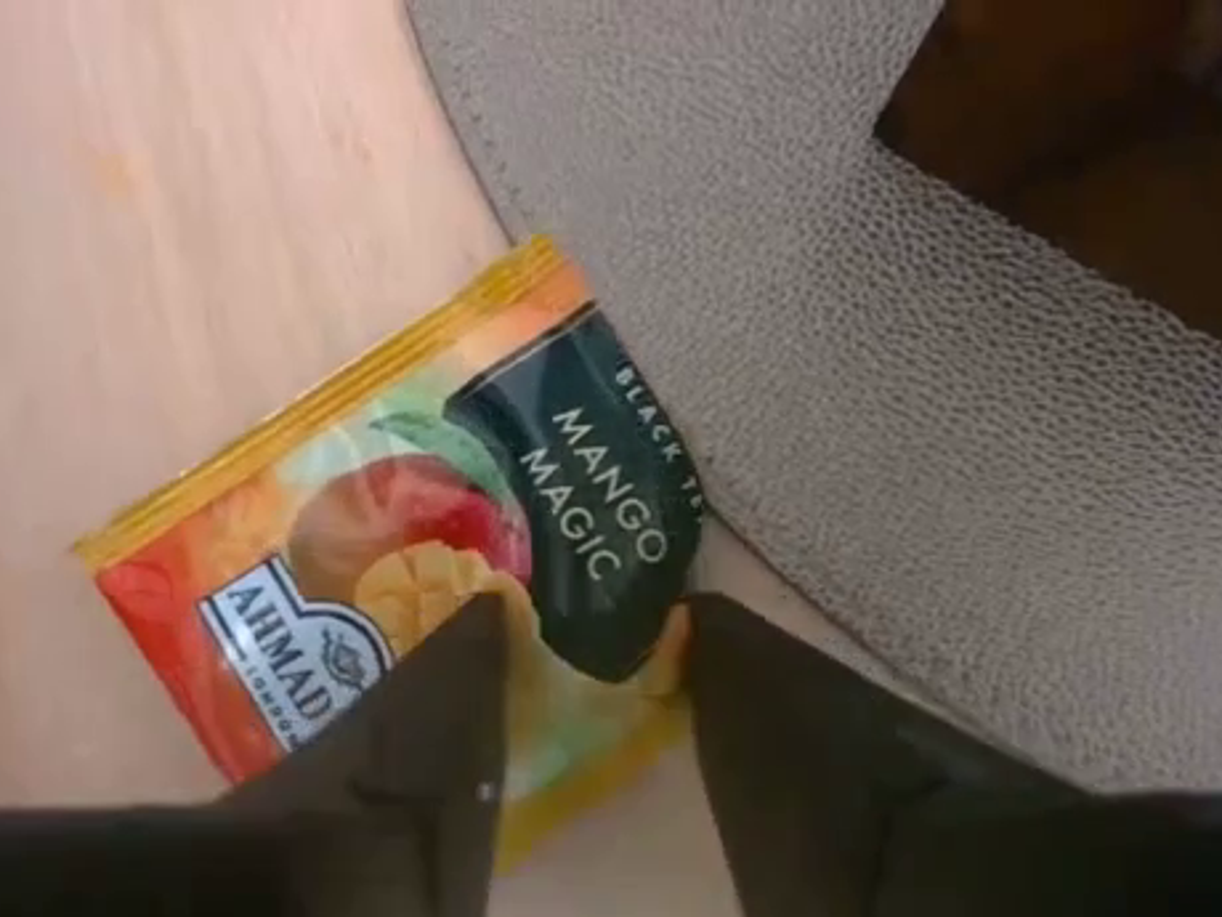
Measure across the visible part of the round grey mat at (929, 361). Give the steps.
Physical size ≈ 5.2 cm
Edge pixels: (751, 543), (1045, 244)
Size in the image = sqrt((1045 - 751)^2 + (543 - 244)^2) = 419 px
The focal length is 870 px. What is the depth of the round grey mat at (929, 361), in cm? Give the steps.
Distance = focal length * physical size / size in the image = 870 * 5.2 / 419 = 10.8 cm
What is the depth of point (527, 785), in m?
0.106
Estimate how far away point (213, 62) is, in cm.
12.1
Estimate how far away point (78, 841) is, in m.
0.034
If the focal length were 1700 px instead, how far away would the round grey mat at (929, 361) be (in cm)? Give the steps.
Distance = focal length * physical size / size in the image = 1700 * 5.2 / 419 = 21.1 cm
